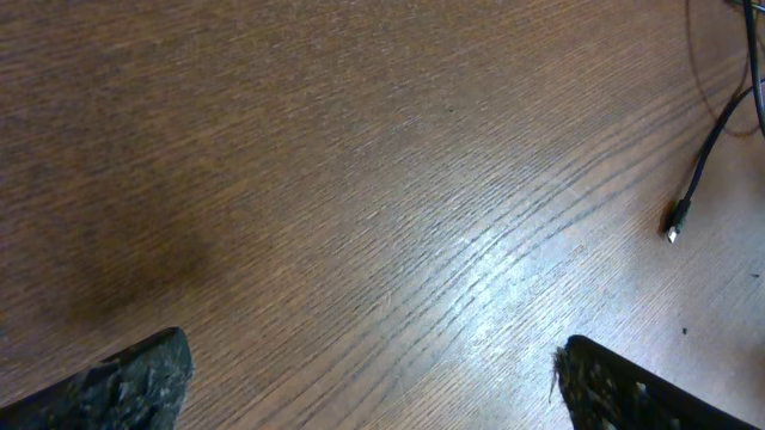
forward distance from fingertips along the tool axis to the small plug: 5.7 inches
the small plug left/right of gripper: Right
